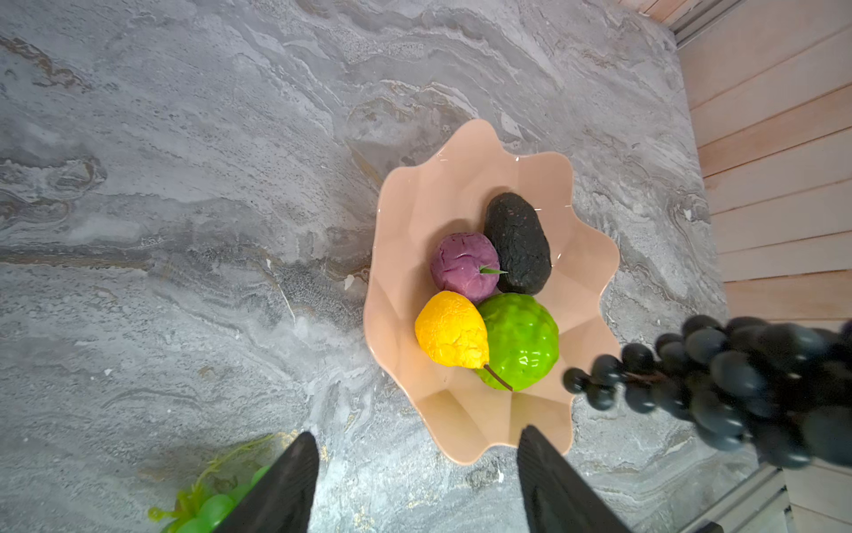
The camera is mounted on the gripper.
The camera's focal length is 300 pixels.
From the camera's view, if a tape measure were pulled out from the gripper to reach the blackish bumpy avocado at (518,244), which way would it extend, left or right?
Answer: right
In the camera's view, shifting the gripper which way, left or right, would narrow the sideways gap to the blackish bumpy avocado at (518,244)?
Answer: right
